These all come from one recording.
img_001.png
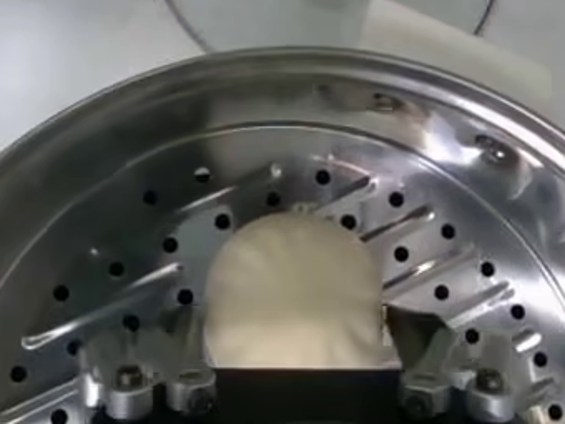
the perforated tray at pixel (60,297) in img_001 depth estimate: 23.3 cm
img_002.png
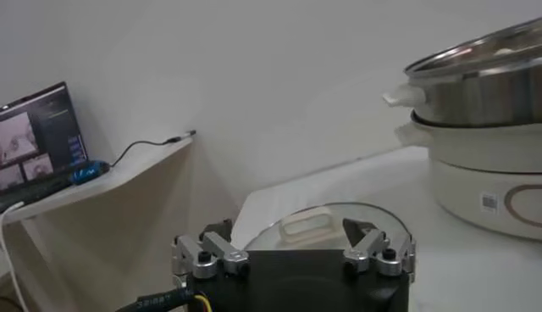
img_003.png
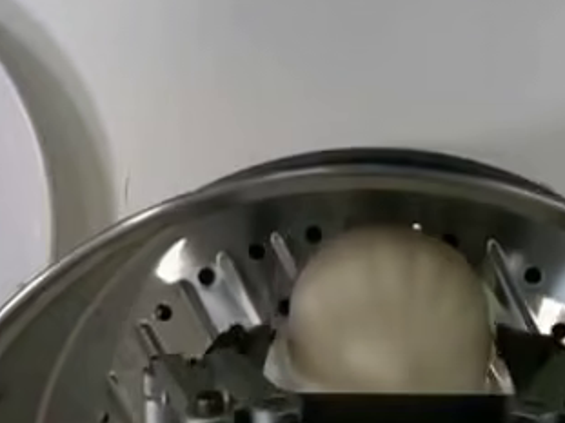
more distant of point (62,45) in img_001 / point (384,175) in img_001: point (62,45) in img_001
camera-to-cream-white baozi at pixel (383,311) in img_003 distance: 22.2 cm
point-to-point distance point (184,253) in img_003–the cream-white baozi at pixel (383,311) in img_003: 8.0 cm
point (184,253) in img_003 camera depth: 24.0 cm
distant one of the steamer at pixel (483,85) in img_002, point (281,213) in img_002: point (281,213) in img_002
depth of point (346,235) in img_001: 23.3 cm
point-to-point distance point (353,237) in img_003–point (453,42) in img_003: 18.0 cm
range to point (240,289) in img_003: 24.2 cm
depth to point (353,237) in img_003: 24.0 cm
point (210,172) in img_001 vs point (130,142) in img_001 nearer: point (130,142) in img_001
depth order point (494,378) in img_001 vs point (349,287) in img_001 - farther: point (349,287) in img_001
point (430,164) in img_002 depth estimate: 41.9 cm
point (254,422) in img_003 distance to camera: 15.3 cm
